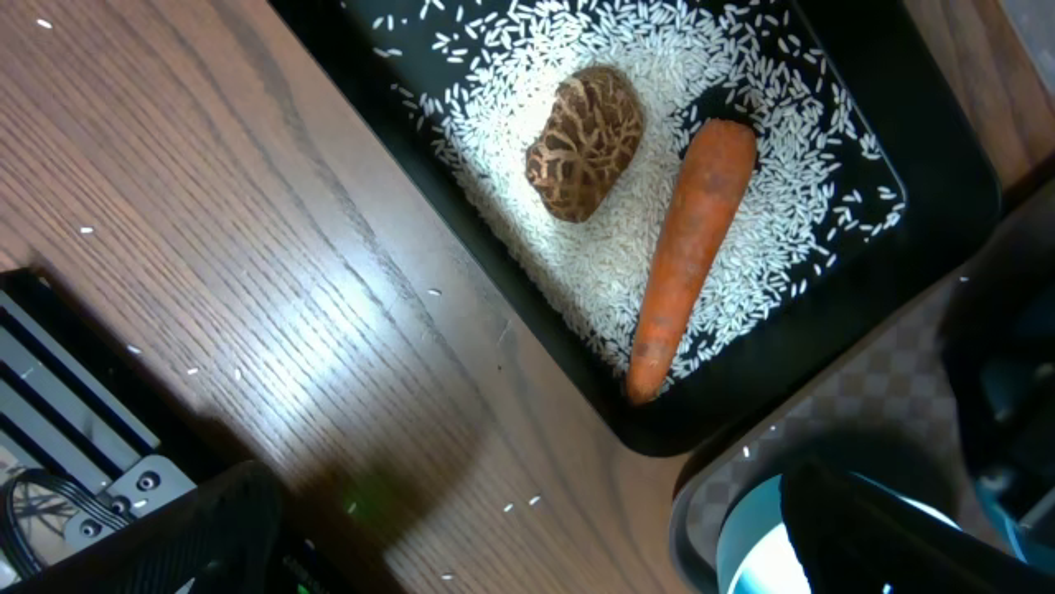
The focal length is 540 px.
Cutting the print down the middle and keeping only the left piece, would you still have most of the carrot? No.
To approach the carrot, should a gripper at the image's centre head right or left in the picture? Right.
